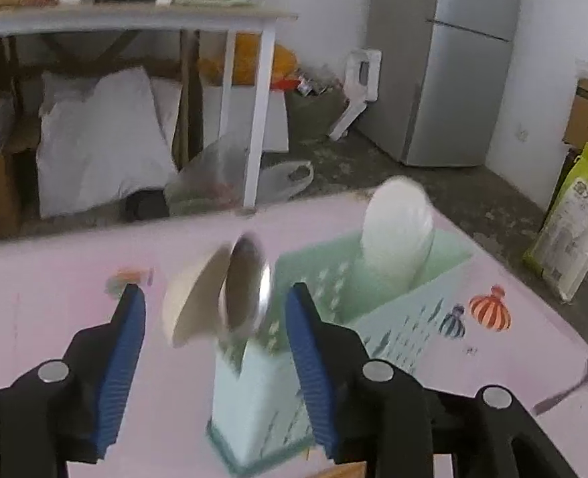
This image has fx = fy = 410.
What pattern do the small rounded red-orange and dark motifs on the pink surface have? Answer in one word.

Striped

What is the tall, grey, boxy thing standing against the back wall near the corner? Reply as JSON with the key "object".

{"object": "metal cabinet or fridge"}

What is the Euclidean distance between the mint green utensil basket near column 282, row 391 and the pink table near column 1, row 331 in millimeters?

276

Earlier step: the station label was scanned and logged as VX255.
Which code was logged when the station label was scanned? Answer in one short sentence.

The station label was logged as VX255.

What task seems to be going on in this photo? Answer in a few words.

Handling utensils at a basket

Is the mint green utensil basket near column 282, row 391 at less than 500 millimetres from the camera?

Yes.

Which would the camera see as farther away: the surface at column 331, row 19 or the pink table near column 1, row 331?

surface at column 331, row 19

